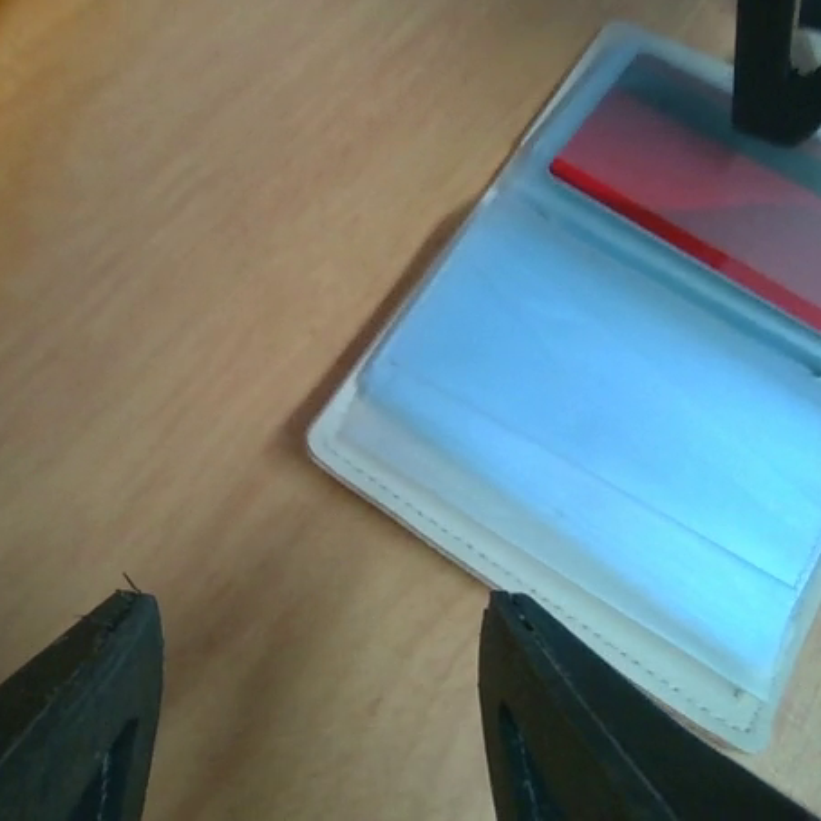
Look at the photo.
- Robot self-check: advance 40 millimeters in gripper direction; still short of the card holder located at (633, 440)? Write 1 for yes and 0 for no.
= 1
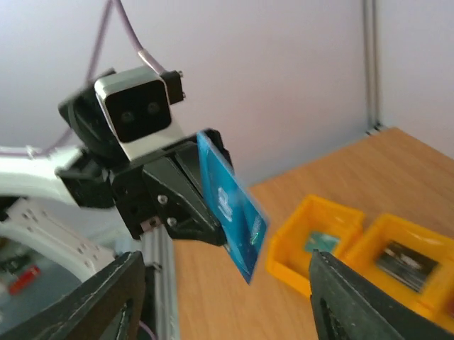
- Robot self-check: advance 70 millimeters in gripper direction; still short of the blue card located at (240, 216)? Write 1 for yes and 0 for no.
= 0
